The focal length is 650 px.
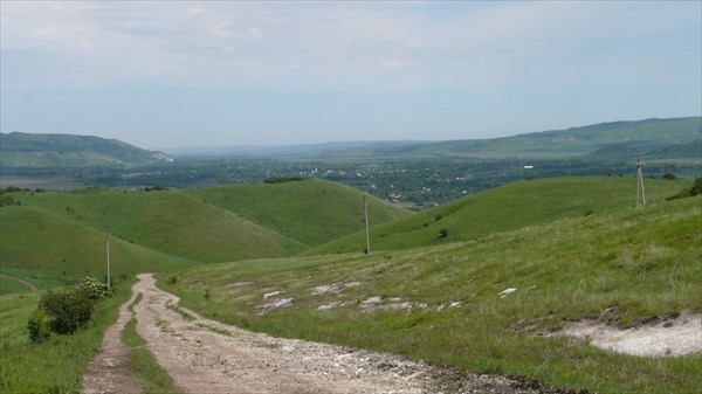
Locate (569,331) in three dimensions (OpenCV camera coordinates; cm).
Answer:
(747, 461, 2238)

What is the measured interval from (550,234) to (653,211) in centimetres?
708

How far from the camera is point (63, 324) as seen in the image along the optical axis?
42.9 meters

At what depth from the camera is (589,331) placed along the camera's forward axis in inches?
861

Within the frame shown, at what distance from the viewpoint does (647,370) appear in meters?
16.2

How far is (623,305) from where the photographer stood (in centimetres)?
2272

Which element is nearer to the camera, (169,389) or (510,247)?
(169,389)

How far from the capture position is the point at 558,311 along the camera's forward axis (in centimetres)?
2441

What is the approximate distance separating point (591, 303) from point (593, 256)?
9.11m

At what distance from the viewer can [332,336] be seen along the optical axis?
93.6ft

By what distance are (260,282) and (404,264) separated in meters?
18.6

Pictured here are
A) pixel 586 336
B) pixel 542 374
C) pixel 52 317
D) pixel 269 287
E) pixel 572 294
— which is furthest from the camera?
pixel 269 287

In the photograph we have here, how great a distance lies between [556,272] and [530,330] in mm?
8911

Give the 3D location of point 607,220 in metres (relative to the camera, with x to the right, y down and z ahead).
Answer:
(18.14, 1.65, 46.16)

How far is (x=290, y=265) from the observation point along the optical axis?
78.9m

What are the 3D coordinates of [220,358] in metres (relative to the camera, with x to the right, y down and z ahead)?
(-4.93, 6.10, 24.69)

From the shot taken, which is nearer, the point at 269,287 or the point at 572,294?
the point at 572,294

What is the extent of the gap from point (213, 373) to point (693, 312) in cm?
1549

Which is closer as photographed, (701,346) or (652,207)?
(701,346)

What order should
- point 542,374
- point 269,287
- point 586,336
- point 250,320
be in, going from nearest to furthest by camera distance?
point 542,374 < point 586,336 < point 250,320 < point 269,287

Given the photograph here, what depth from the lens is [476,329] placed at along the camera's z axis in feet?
83.6

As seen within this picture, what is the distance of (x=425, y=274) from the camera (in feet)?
146

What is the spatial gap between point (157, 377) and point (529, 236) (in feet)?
116
